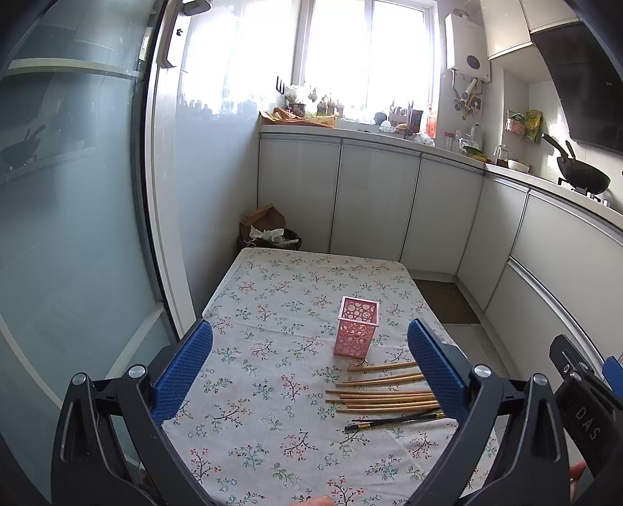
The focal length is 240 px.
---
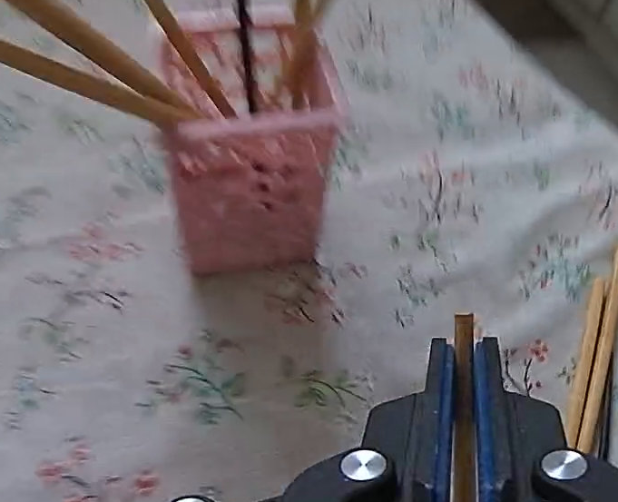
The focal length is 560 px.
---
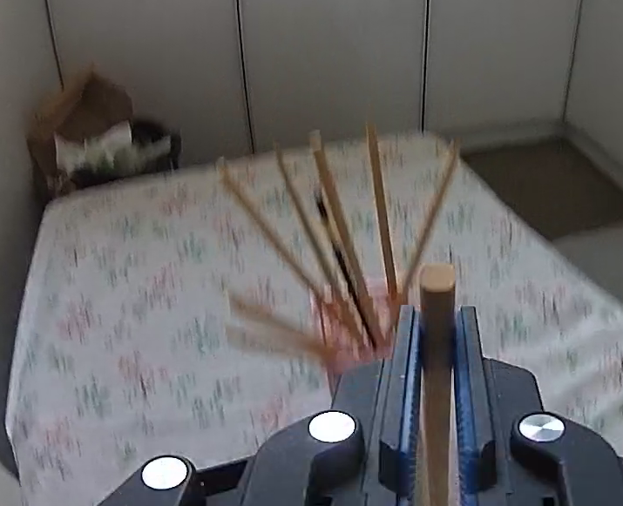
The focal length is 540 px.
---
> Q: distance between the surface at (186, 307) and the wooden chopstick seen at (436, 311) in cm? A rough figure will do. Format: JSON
{"result_cm": 46}
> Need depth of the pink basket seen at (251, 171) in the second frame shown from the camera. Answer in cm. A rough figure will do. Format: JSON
{"result_cm": 22}
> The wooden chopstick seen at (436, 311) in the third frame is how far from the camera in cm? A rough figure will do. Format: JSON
{"result_cm": 12}
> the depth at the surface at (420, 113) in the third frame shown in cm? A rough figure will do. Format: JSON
{"result_cm": 121}
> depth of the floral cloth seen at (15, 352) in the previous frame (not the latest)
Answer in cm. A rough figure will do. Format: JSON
{"result_cm": 25}
